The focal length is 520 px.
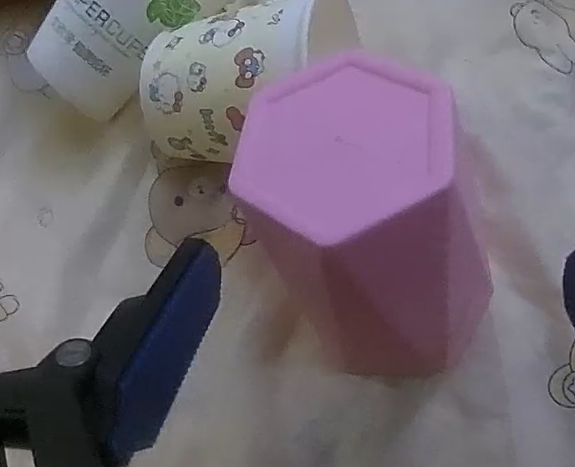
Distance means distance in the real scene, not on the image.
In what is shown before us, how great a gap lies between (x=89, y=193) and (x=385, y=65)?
0.529ft

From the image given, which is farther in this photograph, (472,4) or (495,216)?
(472,4)

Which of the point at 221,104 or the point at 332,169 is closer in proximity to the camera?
the point at 332,169

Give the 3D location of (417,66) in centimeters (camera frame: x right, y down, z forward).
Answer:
(5.4, -7.0, 20.3)

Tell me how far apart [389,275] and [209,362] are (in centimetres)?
10.4

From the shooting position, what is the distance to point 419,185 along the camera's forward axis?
94 millimetres

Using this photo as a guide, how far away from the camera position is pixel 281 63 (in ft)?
0.491

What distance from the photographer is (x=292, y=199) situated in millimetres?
102

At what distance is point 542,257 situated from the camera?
17.4 cm

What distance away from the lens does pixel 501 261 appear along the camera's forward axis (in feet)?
0.581

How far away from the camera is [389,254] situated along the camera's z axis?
0.102 m

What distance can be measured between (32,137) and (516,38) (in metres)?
0.238

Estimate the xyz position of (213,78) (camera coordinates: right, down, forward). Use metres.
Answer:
(-0.025, -0.050, 0.163)

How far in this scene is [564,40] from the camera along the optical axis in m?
0.193

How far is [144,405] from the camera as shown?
0.085 meters

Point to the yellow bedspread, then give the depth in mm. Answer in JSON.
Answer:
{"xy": [470, 95], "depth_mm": 196}

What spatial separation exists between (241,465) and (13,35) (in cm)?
23.5

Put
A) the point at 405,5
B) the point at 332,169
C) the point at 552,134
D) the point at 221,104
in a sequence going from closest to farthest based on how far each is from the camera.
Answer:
the point at 332,169 < the point at 221,104 < the point at 552,134 < the point at 405,5

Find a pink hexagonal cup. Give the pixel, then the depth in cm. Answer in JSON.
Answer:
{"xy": [366, 210], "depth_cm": 9.6}
